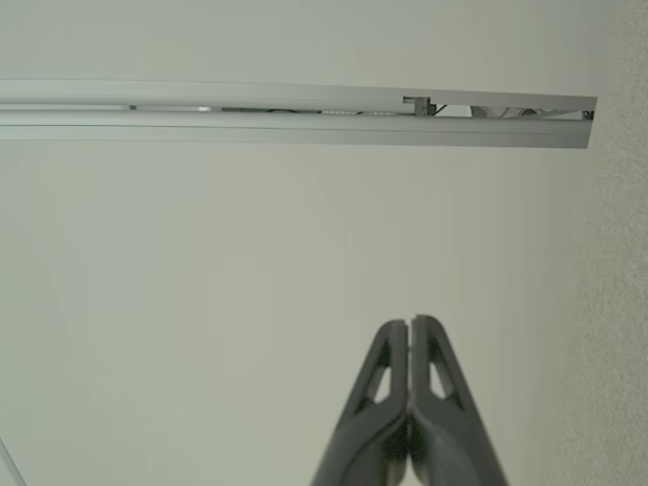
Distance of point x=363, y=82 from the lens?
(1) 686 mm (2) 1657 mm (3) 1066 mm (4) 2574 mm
(1)
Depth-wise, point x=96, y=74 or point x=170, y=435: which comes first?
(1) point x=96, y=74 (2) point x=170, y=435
(1)
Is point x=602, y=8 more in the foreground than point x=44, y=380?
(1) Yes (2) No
(1)
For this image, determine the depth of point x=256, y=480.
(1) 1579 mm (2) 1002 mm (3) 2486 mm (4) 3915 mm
(2)
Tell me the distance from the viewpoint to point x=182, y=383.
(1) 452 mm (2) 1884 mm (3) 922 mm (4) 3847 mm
(3)
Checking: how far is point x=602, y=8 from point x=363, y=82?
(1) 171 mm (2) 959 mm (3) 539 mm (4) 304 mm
(4)
